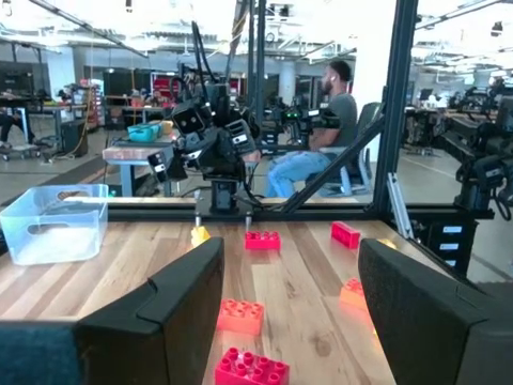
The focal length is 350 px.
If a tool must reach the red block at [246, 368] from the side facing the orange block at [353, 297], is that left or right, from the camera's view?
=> right
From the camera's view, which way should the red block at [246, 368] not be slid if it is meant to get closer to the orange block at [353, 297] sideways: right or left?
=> left
